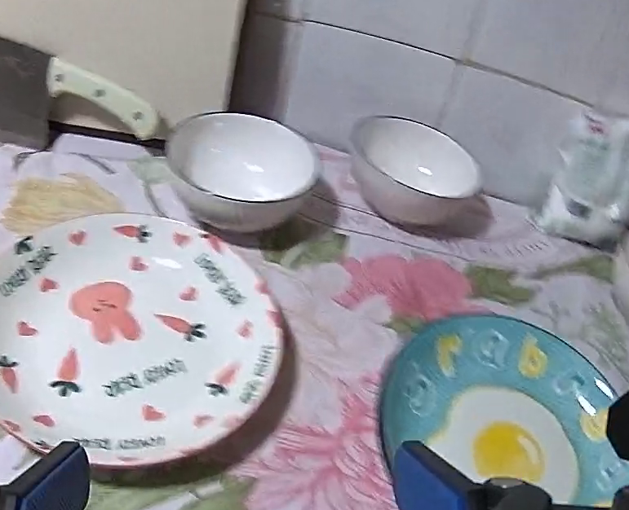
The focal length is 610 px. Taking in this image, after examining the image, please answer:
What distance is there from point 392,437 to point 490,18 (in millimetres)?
376

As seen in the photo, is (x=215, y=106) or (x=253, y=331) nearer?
(x=253, y=331)

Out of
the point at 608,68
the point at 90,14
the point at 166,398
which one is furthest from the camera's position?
the point at 608,68

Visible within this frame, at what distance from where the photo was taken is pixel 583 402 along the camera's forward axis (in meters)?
0.406

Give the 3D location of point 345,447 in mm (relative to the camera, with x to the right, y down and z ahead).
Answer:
(21, 119, 366)

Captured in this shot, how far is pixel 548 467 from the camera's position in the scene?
0.368m

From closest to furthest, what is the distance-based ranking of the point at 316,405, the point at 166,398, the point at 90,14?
the point at 166,398, the point at 316,405, the point at 90,14

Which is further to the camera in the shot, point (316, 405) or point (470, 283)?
point (470, 283)

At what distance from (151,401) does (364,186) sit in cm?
26.3

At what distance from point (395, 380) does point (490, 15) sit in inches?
13.40

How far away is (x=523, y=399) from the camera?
1.347 feet

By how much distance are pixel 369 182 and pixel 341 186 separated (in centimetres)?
6.1

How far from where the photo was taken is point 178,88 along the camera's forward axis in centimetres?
51.0

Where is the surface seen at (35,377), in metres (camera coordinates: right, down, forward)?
(-0.170, 0.074, 0.340)

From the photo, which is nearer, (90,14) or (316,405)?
(316,405)

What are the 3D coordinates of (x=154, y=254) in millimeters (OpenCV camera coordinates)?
(-114, -1, 426)

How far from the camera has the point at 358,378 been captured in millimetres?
408

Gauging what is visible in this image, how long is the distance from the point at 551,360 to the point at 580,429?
5.6 centimetres

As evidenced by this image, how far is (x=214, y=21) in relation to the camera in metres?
0.478

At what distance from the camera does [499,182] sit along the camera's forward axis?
61.8 cm

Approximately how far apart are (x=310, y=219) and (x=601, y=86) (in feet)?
1.045

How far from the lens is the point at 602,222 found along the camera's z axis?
571 mm

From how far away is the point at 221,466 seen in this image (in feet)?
1.105
